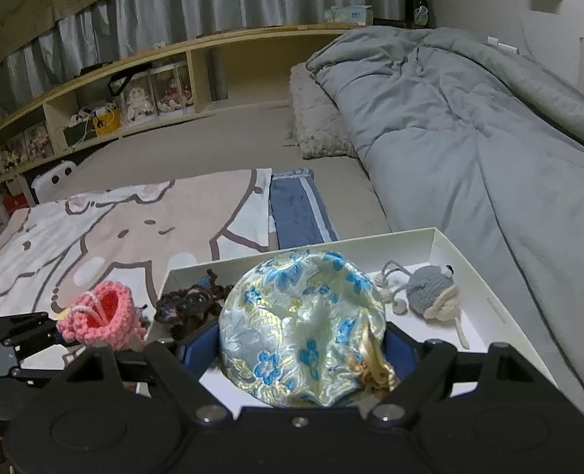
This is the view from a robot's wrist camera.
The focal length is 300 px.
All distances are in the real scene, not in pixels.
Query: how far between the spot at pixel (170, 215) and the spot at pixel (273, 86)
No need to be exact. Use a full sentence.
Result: From the spot at pixel (170, 215) to the spot at pixel (273, 86) it is 93 cm.
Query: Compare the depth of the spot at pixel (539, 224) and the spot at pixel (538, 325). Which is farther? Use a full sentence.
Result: Comparing the spot at pixel (539, 224) with the spot at pixel (538, 325), the object at greater depth is the spot at pixel (539, 224).
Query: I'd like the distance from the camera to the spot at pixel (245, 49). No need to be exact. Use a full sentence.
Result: The spot at pixel (245, 49) lies at roughly 109 cm from the camera.
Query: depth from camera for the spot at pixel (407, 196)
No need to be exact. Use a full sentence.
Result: In camera coordinates, the spot at pixel (407, 196) has a depth of 40 cm.
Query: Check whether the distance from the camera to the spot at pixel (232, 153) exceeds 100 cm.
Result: no
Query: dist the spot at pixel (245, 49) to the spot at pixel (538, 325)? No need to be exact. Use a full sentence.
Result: The actual distance between the spot at pixel (245, 49) and the spot at pixel (538, 325) is close to 132 cm.
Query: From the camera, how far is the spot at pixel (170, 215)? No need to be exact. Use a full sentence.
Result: The estimated depth of the spot at pixel (170, 215) from the camera is 50 cm.
